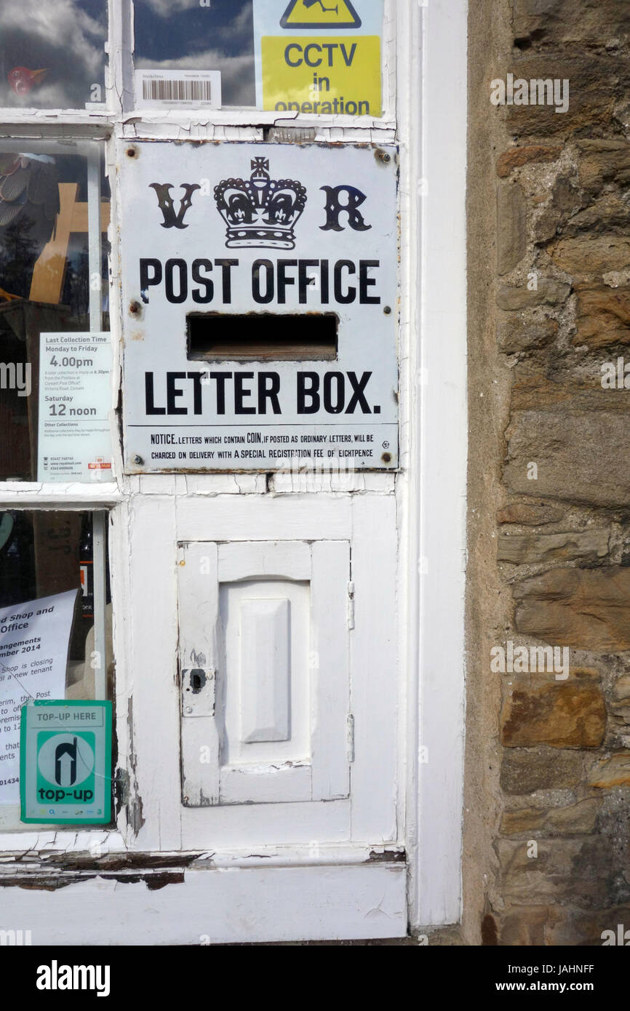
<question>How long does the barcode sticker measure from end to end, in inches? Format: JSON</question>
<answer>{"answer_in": 3.9}</answer>
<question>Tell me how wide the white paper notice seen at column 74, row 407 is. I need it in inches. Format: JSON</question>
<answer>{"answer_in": 3.3}</answer>
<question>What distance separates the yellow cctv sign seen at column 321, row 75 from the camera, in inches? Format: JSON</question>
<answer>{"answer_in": 40.1}</answer>
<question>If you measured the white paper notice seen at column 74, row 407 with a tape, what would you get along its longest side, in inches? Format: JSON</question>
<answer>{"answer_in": 7.0}</answer>
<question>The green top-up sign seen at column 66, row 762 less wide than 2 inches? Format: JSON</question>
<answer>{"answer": false}</answer>
